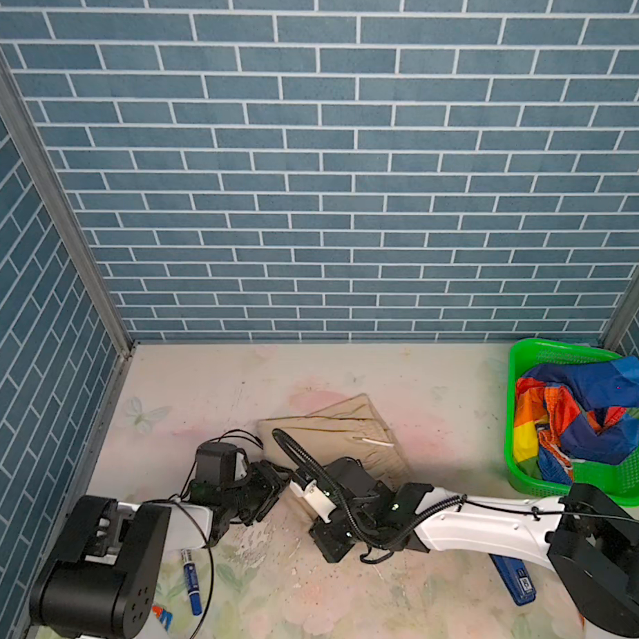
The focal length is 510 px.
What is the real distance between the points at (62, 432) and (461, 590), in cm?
82.1
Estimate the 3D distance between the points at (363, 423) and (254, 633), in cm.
42.6
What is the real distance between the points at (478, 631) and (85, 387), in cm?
92.5
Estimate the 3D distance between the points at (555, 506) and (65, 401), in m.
0.934
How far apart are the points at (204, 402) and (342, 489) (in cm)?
56.6
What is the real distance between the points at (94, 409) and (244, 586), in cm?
57.4
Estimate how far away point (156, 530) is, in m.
0.505
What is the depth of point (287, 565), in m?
0.893
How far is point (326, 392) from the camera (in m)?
1.152
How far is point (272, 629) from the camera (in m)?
0.823
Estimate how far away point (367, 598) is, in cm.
85.7
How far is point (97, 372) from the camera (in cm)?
117.2
